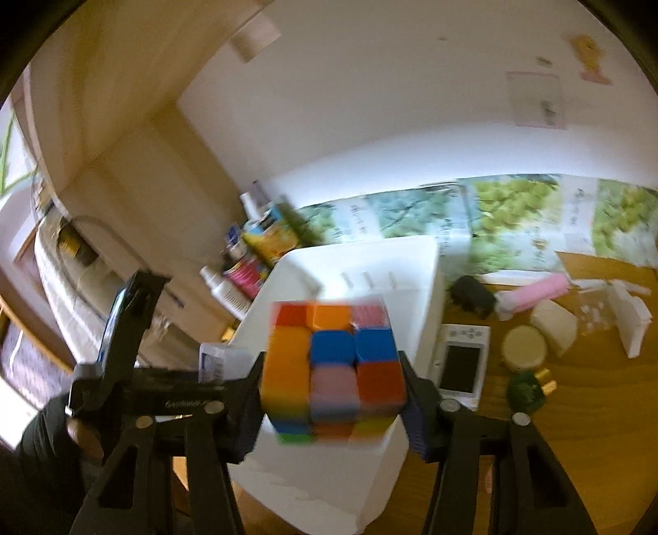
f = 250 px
How far apart are the green plug at (527, 389) and the multicoloured puzzle cube at (333, 371) in real space, point to point? Answer: ~18.5 cm
Say how much deeper the green plug at (527, 389) sits than the multicoloured puzzle cube at (333, 371). Answer: It's 6.3 cm deeper.
how far away is the spot at pixel (163, 432) from the spot at pixel (261, 89) Answer: Best guess: 41.9 cm.
depth of the spot at pixel (388, 94) Answer: Around 23.7 cm.
